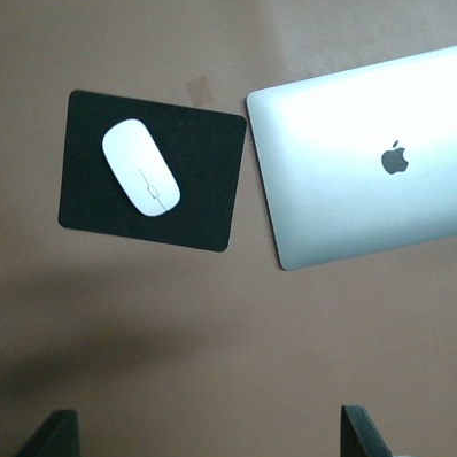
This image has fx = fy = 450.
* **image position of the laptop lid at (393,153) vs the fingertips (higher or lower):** higher
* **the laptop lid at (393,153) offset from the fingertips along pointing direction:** 0.360m
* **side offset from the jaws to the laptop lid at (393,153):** 0.186m to the right
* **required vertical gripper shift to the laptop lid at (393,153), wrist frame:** 0.142m up
